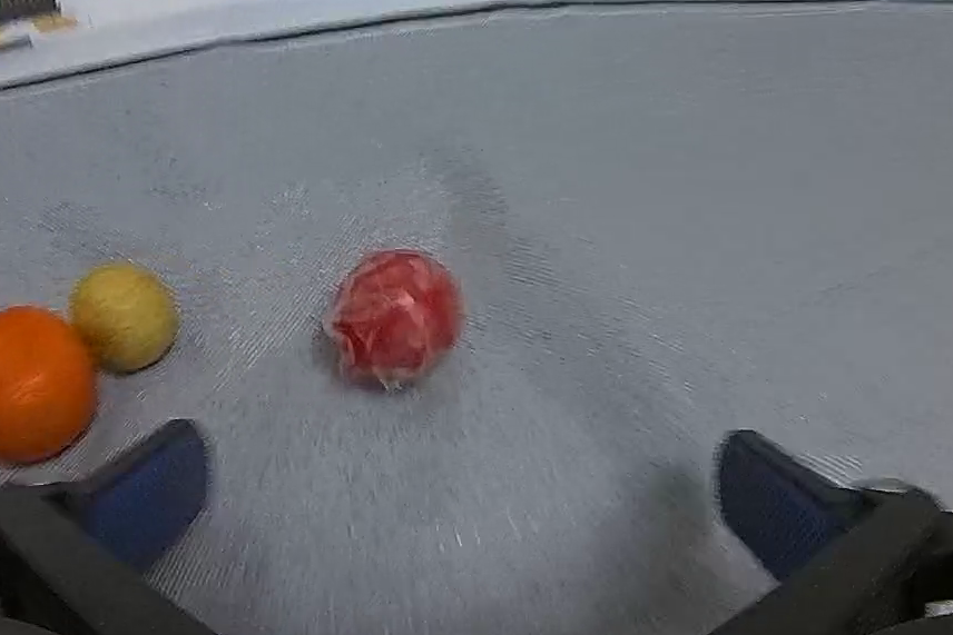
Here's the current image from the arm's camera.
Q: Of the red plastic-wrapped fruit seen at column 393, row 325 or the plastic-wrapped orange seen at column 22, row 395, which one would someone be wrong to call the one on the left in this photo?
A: the red plastic-wrapped fruit
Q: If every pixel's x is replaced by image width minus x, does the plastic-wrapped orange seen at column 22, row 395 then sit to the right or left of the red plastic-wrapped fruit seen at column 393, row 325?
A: right
